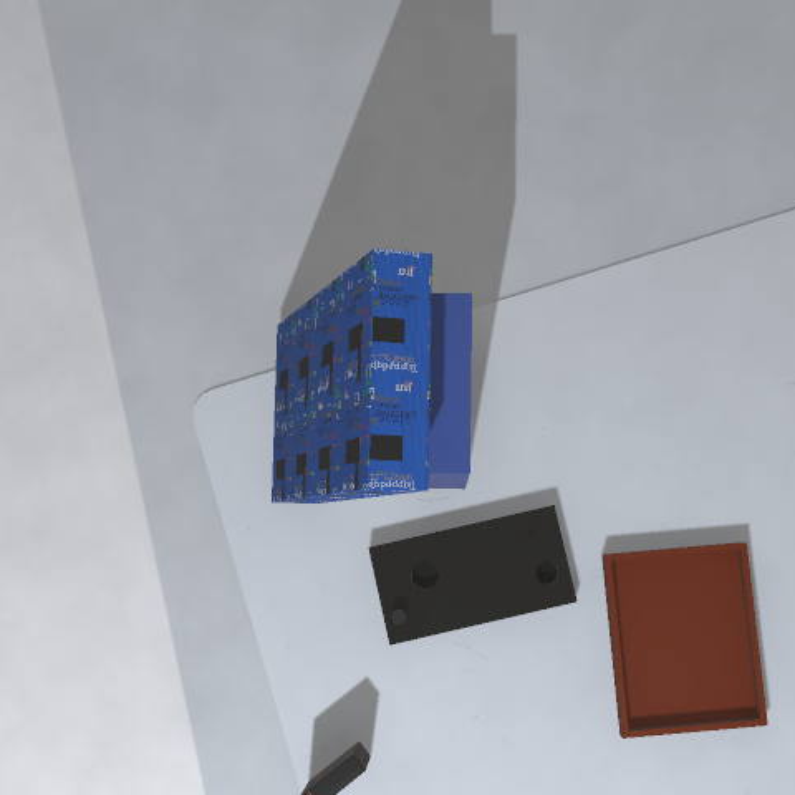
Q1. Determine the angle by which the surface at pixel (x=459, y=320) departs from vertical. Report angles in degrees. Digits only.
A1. 90

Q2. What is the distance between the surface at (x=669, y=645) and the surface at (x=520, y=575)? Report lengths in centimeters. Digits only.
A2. 10.5

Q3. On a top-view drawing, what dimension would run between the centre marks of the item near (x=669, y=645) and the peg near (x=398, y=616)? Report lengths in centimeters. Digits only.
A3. 17.9

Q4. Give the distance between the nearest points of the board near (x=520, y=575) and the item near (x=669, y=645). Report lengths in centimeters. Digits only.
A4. 2.0

